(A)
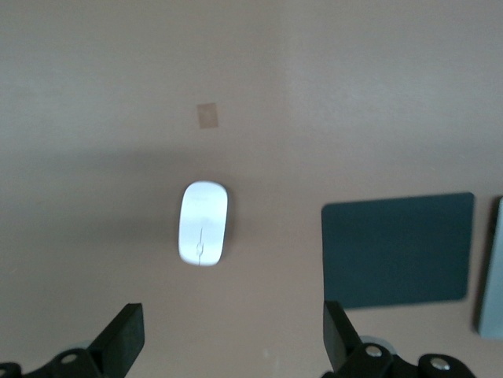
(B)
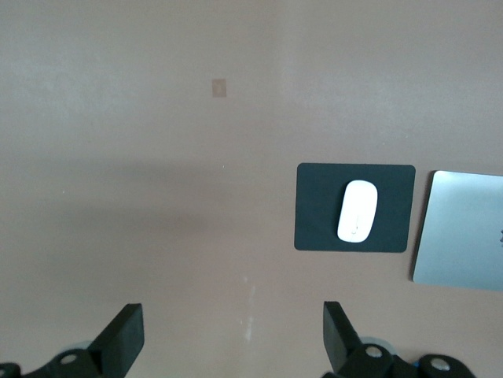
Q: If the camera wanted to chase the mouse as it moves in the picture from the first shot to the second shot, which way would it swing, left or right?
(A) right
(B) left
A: A
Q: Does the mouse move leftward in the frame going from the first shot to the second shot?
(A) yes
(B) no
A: B
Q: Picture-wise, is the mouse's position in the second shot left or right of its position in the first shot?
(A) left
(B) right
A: B
